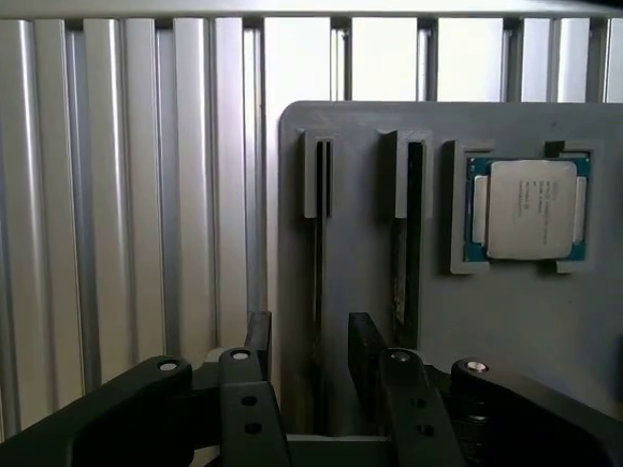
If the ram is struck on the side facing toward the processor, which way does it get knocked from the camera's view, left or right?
left
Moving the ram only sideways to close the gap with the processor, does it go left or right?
right
